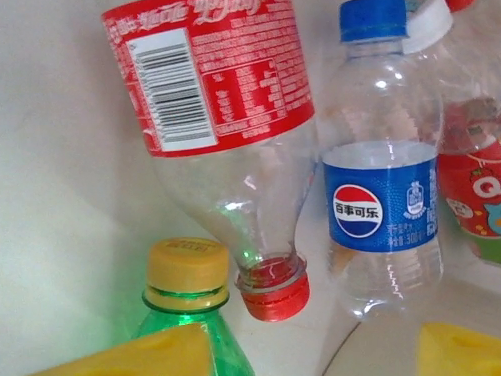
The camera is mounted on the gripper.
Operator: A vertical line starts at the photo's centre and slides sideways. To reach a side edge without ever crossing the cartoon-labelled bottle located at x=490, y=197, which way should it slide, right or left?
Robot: Left
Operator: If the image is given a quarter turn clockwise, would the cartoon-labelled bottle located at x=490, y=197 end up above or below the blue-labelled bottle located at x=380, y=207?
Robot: Below
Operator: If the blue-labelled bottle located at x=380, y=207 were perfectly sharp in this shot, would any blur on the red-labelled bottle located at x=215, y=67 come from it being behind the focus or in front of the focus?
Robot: In front of the focus
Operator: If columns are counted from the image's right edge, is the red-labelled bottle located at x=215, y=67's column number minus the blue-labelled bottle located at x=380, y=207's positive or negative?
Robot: Positive
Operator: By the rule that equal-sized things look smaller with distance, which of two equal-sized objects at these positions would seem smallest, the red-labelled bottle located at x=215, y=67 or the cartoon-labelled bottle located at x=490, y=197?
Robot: The cartoon-labelled bottle
